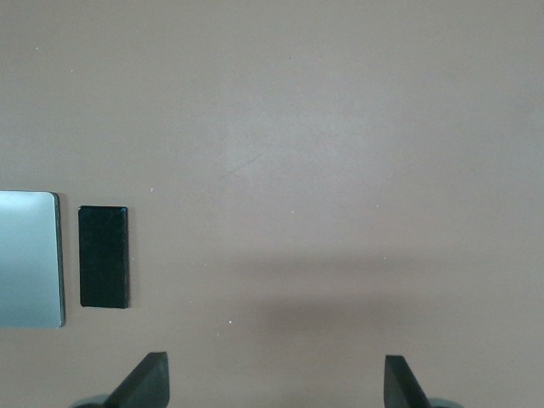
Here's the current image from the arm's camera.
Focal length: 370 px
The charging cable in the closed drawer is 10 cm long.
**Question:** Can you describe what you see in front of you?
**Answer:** I see a mostly empty beige surface with a soft glare and a few small specks. On the left are two flat objects side by side, one black and one silvery and partly out of view. The dark tips of my gripper show along the bottom edge.

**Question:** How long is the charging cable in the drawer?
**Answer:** The charging cable in the drawer is 10 cm long.

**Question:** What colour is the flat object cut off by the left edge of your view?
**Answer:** Silvery blue-grey

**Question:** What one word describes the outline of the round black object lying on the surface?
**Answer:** Rectangular

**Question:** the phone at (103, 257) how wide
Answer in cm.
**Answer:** 7.6

